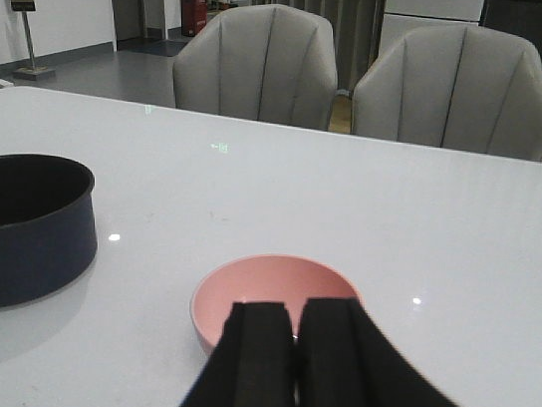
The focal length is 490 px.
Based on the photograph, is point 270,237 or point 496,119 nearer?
point 270,237

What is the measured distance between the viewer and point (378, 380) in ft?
0.266

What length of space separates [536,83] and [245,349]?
4.077ft

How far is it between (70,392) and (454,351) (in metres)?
0.316

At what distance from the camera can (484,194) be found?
0.724 m

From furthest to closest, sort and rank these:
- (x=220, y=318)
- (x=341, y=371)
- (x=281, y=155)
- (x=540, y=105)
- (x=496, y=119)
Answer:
(x=496, y=119), (x=540, y=105), (x=281, y=155), (x=220, y=318), (x=341, y=371)

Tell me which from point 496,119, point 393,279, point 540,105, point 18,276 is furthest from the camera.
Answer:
point 496,119

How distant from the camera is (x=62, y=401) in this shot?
367mm

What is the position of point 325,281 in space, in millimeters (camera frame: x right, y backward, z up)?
(47, -427, -68)

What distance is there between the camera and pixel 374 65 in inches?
49.48

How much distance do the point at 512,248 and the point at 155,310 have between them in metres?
0.420

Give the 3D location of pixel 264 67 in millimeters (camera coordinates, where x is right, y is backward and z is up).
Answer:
(-19, -1438, 398)

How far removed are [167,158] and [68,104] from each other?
14.16 inches

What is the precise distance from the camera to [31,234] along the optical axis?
43.7 centimetres

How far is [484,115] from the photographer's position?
1.222 metres

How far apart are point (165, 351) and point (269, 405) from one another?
363 millimetres

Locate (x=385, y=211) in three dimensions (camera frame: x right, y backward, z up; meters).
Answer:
(0.155, -0.660, -0.011)

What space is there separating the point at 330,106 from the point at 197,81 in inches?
15.43

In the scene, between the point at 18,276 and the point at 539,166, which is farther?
the point at 539,166

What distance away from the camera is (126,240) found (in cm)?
56.4

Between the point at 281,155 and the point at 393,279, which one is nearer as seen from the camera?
the point at 393,279

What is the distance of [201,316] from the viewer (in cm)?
38.5

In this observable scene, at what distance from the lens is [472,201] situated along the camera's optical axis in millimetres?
701
